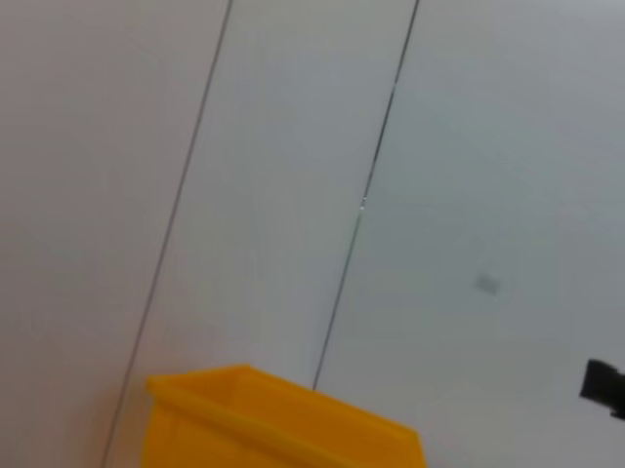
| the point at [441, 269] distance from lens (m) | 0.828 |
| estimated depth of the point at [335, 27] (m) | 0.677 |
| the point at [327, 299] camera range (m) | 0.818 |
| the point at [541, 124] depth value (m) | 0.797 |
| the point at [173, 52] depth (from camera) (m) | 0.475 |
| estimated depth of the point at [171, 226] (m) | 0.514 |
